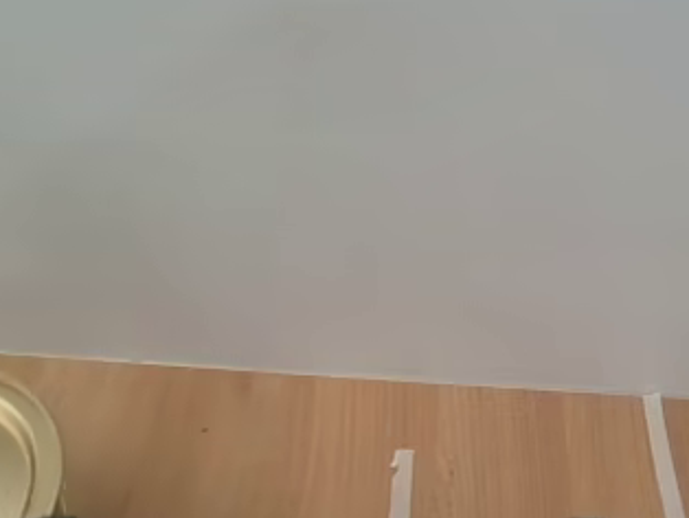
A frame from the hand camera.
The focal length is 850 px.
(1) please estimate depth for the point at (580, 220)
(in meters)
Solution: 0.474 m
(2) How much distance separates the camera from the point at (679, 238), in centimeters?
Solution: 47.2 cm
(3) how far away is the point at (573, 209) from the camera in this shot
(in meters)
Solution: 0.470 m
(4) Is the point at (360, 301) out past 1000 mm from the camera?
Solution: No
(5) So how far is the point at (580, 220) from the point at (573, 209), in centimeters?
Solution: 0.9 cm
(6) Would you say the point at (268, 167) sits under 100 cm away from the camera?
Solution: Yes
